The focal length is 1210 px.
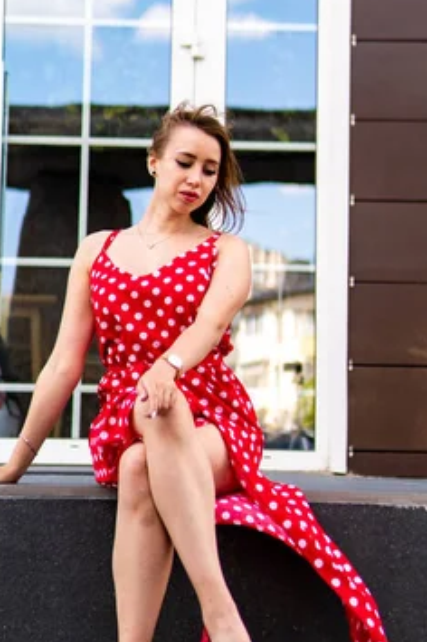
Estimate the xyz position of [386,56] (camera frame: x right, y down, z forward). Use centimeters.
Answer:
(60, -91, 411)

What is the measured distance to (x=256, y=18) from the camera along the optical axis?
14.1 ft

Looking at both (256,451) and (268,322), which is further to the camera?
(268,322)

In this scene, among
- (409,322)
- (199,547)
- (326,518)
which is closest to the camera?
(199,547)

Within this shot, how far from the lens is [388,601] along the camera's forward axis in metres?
2.66

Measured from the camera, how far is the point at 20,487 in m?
2.69

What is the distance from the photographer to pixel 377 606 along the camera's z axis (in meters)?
2.66

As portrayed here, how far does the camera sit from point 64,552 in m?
2.64

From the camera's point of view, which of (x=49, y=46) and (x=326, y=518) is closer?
(x=326, y=518)

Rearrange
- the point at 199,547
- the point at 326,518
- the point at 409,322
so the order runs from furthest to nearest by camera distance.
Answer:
the point at 409,322, the point at 326,518, the point at 199,547

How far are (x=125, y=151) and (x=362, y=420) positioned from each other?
1.25m

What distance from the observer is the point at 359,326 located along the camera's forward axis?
4076 millimetres

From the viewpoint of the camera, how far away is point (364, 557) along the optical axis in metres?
2.68

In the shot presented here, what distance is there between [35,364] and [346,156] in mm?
1292

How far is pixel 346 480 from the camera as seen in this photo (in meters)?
3.83

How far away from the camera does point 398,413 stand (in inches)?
159

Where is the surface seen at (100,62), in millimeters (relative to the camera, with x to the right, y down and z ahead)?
(-406, -927, 4274)

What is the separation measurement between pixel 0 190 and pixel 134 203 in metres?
0.47

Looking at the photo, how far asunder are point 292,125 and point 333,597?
2.07 m

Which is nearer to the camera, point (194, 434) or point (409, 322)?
point (194, 434)

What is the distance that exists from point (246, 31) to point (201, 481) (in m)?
2.38

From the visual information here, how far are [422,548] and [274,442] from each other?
1530mm

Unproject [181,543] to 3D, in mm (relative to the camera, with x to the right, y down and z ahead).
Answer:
(-59, 416, 2289)
